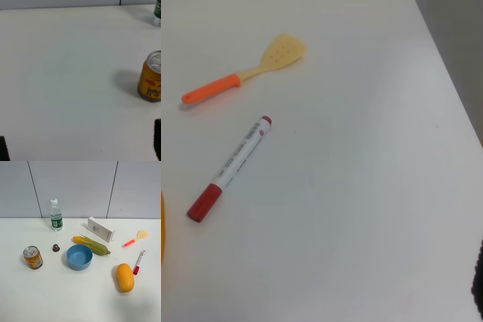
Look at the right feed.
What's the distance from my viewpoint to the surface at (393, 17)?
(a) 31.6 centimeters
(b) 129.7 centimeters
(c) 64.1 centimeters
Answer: c
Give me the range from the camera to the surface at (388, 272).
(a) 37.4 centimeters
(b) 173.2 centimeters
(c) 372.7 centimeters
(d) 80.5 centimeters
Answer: a
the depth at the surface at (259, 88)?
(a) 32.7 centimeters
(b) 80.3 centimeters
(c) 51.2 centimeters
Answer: c
